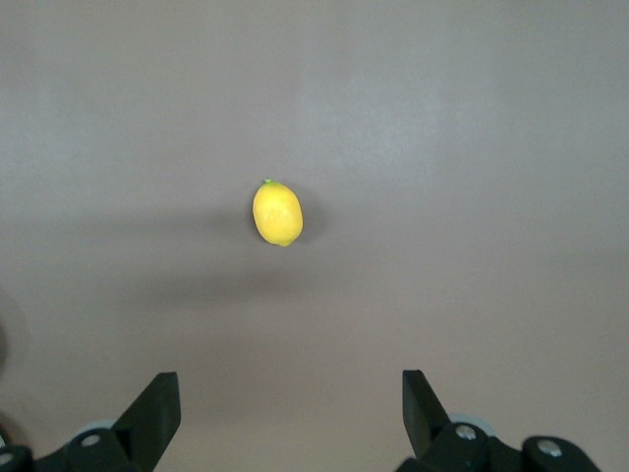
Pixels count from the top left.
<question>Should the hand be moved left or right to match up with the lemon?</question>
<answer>left</answer>
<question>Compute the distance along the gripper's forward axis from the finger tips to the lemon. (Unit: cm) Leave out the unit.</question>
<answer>33.7</answer>
